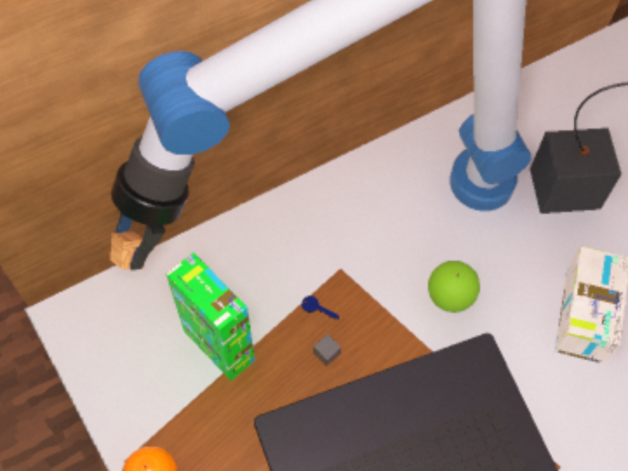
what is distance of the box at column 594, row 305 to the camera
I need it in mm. 1162 mm
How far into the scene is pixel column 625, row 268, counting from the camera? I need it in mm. 1188 mm
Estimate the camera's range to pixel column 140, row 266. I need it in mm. 1102 mm
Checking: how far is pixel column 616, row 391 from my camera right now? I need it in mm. 1182 mm
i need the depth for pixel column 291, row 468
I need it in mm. 1121 mm
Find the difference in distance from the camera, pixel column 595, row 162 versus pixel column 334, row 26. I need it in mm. 336 mm
